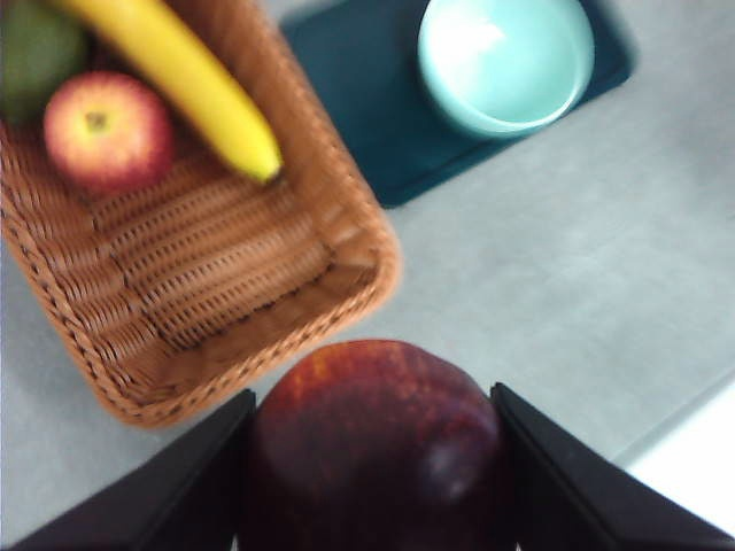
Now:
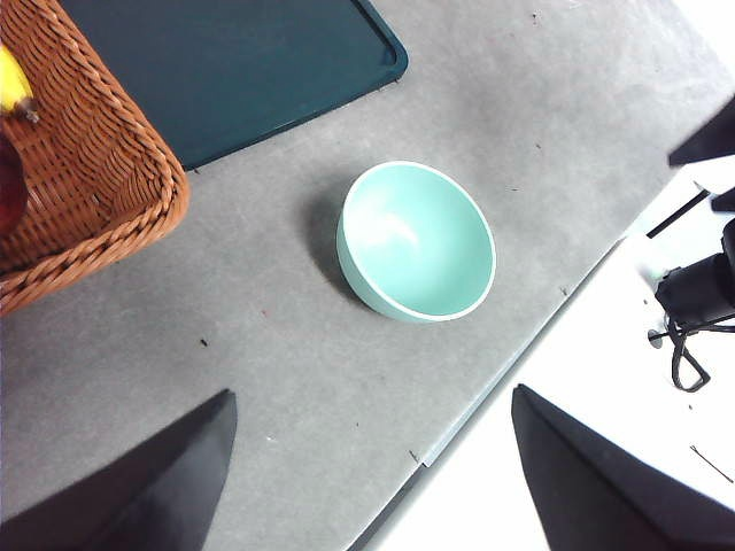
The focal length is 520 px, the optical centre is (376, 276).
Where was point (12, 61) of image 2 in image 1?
[266, 135]
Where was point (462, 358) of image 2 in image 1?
[630, 402]
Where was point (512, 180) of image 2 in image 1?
out of view
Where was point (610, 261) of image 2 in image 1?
out of view
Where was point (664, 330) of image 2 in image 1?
out of view
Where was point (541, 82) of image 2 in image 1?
out of view
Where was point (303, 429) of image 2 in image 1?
hidden
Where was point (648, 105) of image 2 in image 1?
out of view
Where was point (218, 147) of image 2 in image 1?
[425, 184]
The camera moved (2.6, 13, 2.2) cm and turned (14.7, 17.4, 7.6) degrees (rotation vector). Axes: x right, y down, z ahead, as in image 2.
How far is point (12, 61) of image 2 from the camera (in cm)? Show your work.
Same point in image 1: (266, 135)
Lens distortion: small
Corrected for the turn = (266, 135) rotated by (-14.7, -17.4, -7.6) degrees = (80, 292)
Shift in y = 292 - 61 = 231 px
Pixels from centre = 292 - 276 = 16 px
Depth = (focal length × move down - pixels from centre × move ahead) / shift = (520 × 13 - 16 × 2.2) / 231 = (6760 - 35.2) / 231 = 6724.8 / 231 = 29.1 cm
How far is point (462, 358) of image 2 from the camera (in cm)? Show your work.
Same point in image 1: (630, 402)
Lens distortion: small
Corrected for the turn = (630, 402) rotated by (-14.7, -17.4, -7.6) degrees = (491, 509)
Shift in y = 509 - 358 = 151 px
Pixels from centre = 509 - 276 = 233 px
Depth = (focal length × move down - pixels from centre × move ahead) / shift = (520 × 13 - 233 × 2.2) / 151 = (6760 - 512.6) / 151 = 6247.4 / 151 = 41.4 cm
